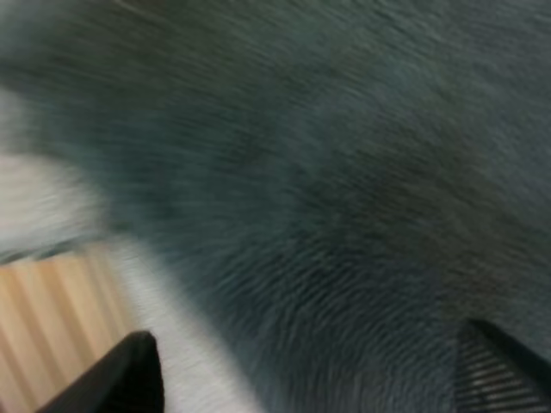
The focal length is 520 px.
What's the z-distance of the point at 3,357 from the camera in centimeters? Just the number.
26.5
